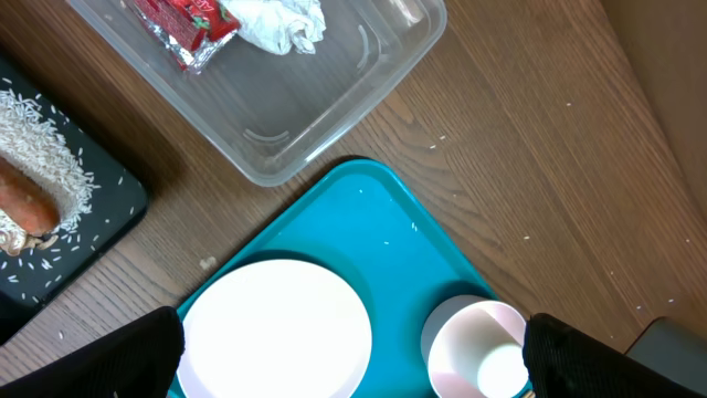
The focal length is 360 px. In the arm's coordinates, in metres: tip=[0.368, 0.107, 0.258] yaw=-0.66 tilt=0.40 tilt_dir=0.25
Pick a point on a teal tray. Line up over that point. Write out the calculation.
Teal tray: at (357, 228)
Where the gripper would land: (284, 197)
Gap right in the image ≈ 0.072 m
Gap up in the image ≈ -0.033 m
Image right, in the arm's axes = (cos(yaw), sin(yaw)) = (cos(-0.66), sin(-0.66)) = (0.790, -0.613)
Image up, in the arm's axes = (-sin(yaw), cos(yaw)) = (0.613, 0.790)
Move = gap right × image right + gap up × image up = 0.072 × (0.790, -0.613) + (-0.033) × (0.613, 0.790) = (0.037, -0.070) m
New position = tip + move = (0.368, 0.107) + (0.037, -0.070) = (0.405, 0.037) m
Length of the move = √(0.037² + (-0.070)²) = 0.079 m
Already lined up (within 0.02 m)? 0.079 ≥ 0.02, so no
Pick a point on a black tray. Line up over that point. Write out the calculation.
Black tray: at (118, 200)
Where the gripper would land: (284, 197)
Gap right in the image ≈ -0.143 m
Gap up in the image ≈ 0.002 m
Image right, in the arm's axes = (cos(yaw), sin(yaw)) = (cos(-0.66), sin(-0.66)) = (0.790, -0.613)
Image up, in the arm's axes = (-sin(yaw), cos(yaw)) = (0.613, 0.790)
Move = gap right × image right + gap up × image up = -0.143 × (0.790, -0.613) + 0.002 × (0.613, 0.790) = (-0.112, 0.089) m
New position = tip + move = (0.368, 0.107) + (-0.112, 0.089) = (0.256, 0.196) m
Length of the move = √((-0.112)² + 0.089²) = 0.143 m
Already lined up (within 0.02 m)? 0.143 ≥ 0.02, so no
